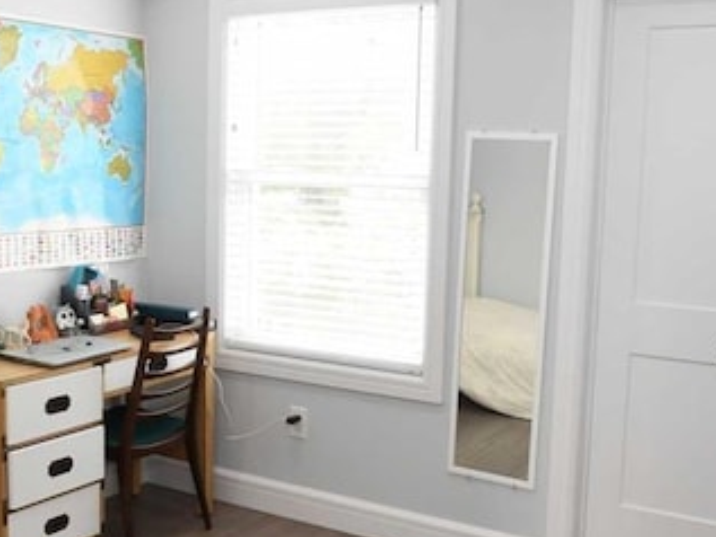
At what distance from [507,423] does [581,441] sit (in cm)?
27

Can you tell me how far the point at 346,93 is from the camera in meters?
3.85

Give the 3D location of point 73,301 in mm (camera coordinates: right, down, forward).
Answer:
(-1159, 134, 3986)

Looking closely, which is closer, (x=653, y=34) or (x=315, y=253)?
(x=653, y=34)

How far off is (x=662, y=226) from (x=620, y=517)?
1.04 metres

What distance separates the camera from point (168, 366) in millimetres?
3592

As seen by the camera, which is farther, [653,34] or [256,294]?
[256,294]

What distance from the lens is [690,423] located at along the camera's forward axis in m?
3.36

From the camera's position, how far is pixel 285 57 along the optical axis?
3971 millimetres

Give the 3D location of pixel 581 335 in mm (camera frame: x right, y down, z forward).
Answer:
(773, 232, 3442)

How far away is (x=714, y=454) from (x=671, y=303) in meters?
0.52

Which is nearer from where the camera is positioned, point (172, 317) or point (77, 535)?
point (77, 535)

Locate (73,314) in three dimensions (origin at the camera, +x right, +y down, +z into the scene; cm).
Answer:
(-115, 19, 395)

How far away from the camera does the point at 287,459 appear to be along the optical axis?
4099 mm

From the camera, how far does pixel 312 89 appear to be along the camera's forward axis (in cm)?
392

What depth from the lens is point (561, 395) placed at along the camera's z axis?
3.47 meters

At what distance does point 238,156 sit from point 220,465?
1.34 meters

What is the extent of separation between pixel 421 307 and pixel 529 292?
0.45 m

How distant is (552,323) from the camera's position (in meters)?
3.47

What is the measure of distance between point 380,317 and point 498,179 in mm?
726

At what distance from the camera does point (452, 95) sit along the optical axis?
360 centimetres
